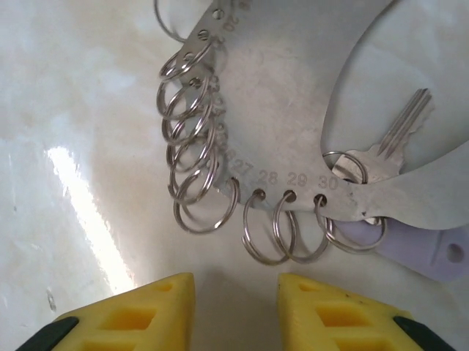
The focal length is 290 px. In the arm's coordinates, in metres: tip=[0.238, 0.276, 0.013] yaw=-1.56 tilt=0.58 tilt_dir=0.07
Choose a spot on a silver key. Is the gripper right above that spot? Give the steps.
Silver key: at (383, 161)
Spot straight below the gripper: (236, 284)
Gap right in the image ≈ 0.051 m
Gap up in the image ≈ 0.042 m
Image right, in the arm's axes = (cos(yaw), sin(yaw)) = (cos(-1.56), sin(-1.56)) = (0.011, -1.000)
Image up, in the arm's axes = (-sin(yaw), cos(yaw)) = (1.000, 0.011)
Move = gap right × image right + gap up × image up = 0.051 × (0.011, -1.000) + 0.042 × (1.000, 0.011) = (0.043, -0.051) m
Target = tip + move = (0.238, 0.276) + (0.043, -0.051) = (0.281, 0.225) m
Length of the move = √(0.043² + (-0.051)²) = 0.067 m
Lined up (within 0.02 m)? 0.067 ≥ 0.02, so no
